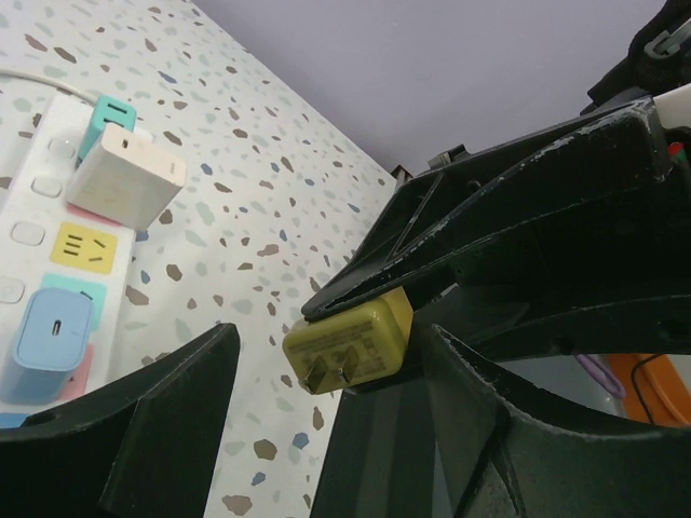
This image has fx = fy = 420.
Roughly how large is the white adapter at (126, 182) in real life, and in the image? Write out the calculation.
Actual size: about 6.1 cm
Opposite edges: (109, 218), (148, 141)
Size in the image = sqrt((148 - 109)^2 + (218 - 141)^2) = 86 px
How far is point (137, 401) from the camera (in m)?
0.079
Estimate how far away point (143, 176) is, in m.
0.269
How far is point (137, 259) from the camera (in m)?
0.327
